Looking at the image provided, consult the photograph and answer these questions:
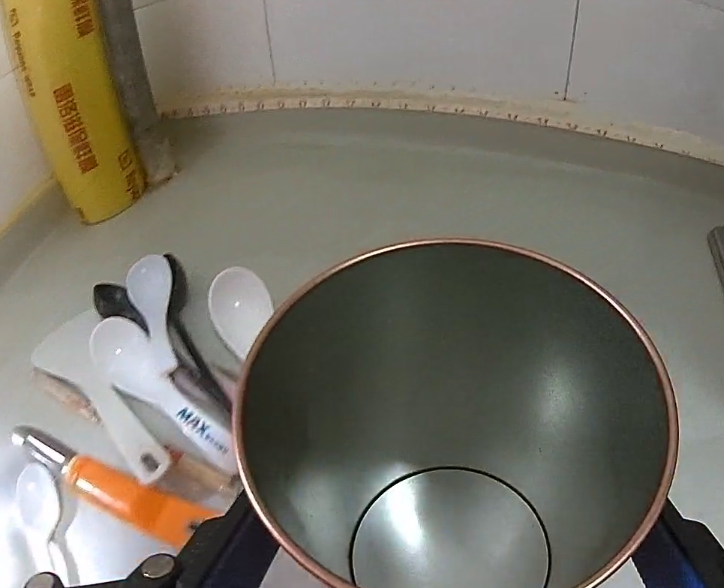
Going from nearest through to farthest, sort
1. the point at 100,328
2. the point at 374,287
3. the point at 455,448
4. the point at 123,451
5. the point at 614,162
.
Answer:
the point at 374,287
the point at 455,448
the point at 123,451
the point at 100,328
the point at 614,162

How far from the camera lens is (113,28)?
329 mm

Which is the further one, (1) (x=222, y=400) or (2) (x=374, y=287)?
(1) (x=222, y=400)

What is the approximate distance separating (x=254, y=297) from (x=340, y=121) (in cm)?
23.8

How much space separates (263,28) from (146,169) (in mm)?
183

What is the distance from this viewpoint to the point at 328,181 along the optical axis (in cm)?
39.5

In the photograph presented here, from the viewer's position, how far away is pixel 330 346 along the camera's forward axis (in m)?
0.116

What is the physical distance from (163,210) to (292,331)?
1.176ft

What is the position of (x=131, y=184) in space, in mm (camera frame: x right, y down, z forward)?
(-237, -114, 420)

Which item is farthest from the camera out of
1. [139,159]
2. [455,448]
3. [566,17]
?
[139,159]

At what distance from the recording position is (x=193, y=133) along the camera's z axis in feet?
1.642

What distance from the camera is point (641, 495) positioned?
0.247 ft

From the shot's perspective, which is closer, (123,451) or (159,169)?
(123,451)

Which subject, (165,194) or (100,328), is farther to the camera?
(165,194)

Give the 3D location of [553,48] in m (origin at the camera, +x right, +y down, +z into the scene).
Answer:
(0.151, -0.214, 0.328)

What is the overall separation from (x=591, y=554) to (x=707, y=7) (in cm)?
40.0

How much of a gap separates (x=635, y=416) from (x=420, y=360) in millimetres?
61

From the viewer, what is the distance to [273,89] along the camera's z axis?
0.450m

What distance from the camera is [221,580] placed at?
7.3 cm

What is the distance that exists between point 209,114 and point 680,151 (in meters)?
0.478

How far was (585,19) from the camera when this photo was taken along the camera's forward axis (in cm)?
29.8

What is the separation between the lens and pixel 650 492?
0.235 ft

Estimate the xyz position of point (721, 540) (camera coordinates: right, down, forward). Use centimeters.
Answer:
(16.4, 11.4, 14.3)
